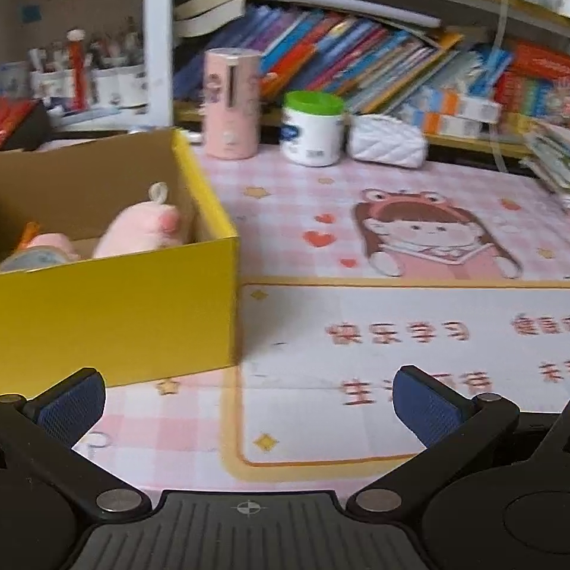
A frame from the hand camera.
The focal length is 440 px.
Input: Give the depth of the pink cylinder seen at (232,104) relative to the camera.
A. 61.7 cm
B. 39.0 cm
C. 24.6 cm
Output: A. 61.7 cm
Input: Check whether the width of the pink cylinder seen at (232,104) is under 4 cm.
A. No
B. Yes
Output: A. No
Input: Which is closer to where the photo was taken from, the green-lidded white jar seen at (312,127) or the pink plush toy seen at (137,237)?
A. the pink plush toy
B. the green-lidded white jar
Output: A. the pink plush toy
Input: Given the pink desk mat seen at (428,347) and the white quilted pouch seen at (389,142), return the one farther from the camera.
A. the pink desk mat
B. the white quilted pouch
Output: B. the white quilted pouch
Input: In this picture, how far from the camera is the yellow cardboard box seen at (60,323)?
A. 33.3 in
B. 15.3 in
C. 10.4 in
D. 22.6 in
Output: C. 10.4 in
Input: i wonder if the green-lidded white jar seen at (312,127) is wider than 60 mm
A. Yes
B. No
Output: A. Yes
